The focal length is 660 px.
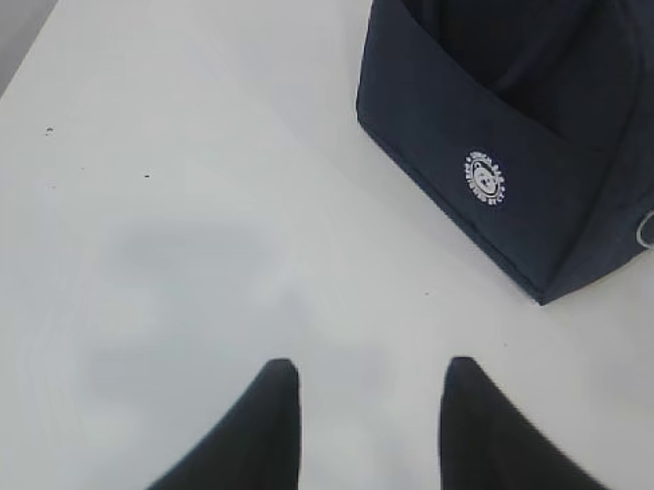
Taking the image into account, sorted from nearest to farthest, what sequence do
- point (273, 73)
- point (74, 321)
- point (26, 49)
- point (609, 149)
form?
point (609, 149), point (74, 321), point (273, 73), point (26, 49)

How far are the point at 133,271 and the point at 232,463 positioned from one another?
358mm

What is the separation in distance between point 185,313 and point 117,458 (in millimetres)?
90

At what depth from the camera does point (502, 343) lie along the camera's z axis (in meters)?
0.388

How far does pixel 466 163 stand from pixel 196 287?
0.603 ft

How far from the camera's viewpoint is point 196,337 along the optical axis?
394mm

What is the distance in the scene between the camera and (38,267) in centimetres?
42.8

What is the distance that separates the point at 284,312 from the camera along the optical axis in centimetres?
40.4

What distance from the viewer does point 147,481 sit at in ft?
1.127

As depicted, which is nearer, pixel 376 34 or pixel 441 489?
pixel 441 489

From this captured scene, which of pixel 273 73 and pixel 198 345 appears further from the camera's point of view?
pixel 273 73

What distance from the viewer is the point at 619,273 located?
0.417 meters

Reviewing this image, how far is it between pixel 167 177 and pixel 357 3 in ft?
0.849

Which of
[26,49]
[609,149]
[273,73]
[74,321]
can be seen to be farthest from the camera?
[26,49]

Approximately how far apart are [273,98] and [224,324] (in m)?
0.207

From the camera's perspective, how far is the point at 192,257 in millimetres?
431

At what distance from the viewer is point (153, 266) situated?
0.427 meters

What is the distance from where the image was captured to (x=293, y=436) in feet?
0.360

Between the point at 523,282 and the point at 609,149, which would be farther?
the point at 523,282

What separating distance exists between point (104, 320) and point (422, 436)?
0.652 ft

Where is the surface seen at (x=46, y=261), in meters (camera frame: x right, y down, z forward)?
(-0.178, 0.010, 0.432)

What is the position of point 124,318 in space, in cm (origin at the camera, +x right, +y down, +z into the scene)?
(-12.1, 4.4, 40.4)

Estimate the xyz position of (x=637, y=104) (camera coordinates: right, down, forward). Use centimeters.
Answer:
(13.8, -6.3, 28.8)
